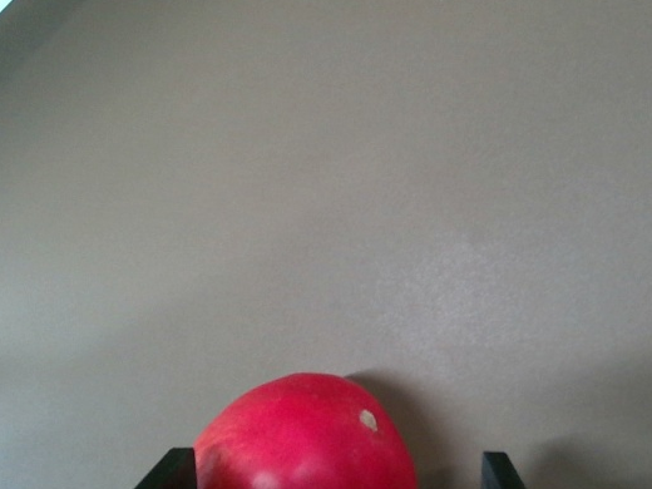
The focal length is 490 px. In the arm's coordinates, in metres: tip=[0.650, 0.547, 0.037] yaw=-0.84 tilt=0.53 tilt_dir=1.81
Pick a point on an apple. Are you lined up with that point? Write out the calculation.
Apple: pixel (305, 478)
Spot straight below the gripper: (344, 461)
Error right in the image ≈ 0.001 m
Error up in the image ≈ 0.001 m
Image right, in the arm's axes = (cos(yaw), sin(yaw)) = (cos(-0.84), sin(-0.84)) = (0.667, -0.745)
Image up, in the arm's axes = (-sin(yaw), cos(yaw)) = (0.745, 0.667)
Move = error right × image right + error up × image up = 0.001 × (0.667, -0.745) + 0.001 × (0.745, 0.667) = (0.001, 0.000) m
Goal = tip + move = (0.650, 0.547) + (0.001, 0.000) = (0.651, 0.547) m
Distance to move = √(0.001² + 0.000²) = 0.001 m
Lined up (within 0.02 m)? 0.001 < 0.02, so yes
